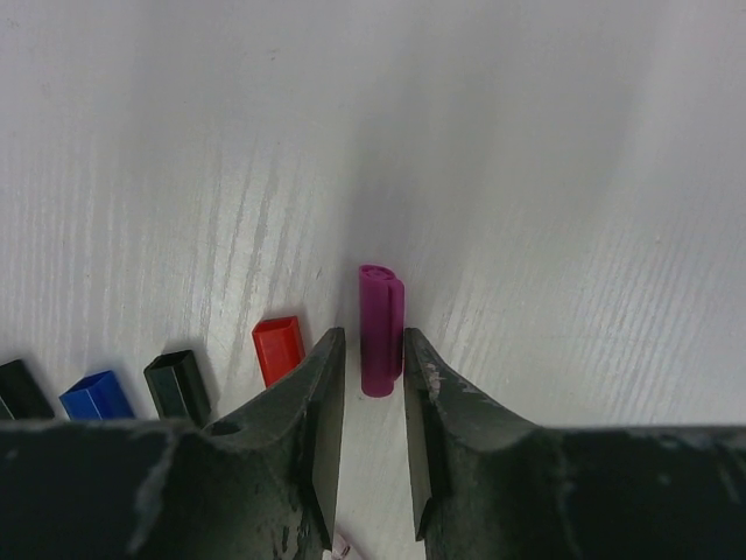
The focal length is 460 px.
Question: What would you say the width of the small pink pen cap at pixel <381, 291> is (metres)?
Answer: It's about 0.013 metres across.

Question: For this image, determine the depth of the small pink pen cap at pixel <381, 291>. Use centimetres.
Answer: It's about 13.7 centimetres away.

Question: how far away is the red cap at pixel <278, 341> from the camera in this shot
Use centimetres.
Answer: The red cap at pixel <278, 341> sits about 13.9 centimetres away.

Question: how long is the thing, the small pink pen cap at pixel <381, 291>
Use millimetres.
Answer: Best guess, 42 millimetres.

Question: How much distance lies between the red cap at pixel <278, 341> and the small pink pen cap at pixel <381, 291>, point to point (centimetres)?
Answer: 3.5 centimetres

